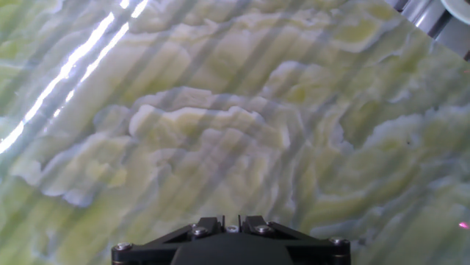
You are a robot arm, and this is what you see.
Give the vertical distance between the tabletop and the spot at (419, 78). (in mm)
It's 0 mm up.

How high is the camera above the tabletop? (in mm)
It's 291 mm up.

